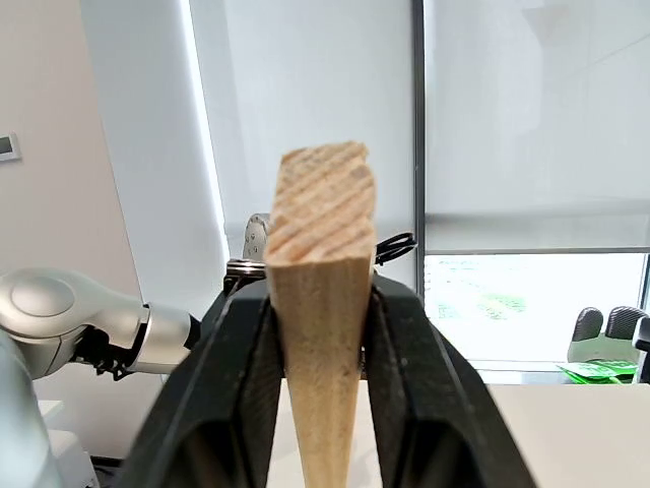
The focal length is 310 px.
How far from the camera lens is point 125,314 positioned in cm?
31.1

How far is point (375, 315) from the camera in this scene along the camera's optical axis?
0.234ft

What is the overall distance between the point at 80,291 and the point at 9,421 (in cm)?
11.2

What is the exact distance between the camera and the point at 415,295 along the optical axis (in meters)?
0.075

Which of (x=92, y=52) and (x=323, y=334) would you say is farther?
(x=92, y=52)

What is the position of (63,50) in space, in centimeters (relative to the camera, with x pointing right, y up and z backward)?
(-74.4, 60.8, -86.3)

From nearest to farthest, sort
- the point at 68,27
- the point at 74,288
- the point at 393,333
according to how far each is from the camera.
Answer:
1. the point at 393,333
2. the point at 74,288
3. the point at 68,27

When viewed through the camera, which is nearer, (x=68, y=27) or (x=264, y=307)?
(x=264, y=307)

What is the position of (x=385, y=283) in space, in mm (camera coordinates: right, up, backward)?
(16, -5, -81)

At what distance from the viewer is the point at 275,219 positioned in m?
0.073

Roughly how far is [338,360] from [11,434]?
0.304 metres

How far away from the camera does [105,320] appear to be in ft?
0.975

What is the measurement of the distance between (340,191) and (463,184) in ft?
4.891

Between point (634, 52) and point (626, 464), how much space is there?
158.5 cm

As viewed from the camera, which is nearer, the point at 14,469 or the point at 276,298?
the point at 276,298

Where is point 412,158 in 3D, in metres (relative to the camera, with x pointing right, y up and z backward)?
(0.393, 0.468, -1.369)

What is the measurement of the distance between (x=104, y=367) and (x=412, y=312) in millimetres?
359

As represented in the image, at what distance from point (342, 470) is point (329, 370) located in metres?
0.056

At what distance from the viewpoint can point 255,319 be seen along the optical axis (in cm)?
6.7

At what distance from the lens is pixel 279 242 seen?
0.228 feet

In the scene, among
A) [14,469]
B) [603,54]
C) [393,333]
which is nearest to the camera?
[393,333]

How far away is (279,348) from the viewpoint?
79 mm

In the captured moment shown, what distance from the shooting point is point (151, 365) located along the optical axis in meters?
0.325
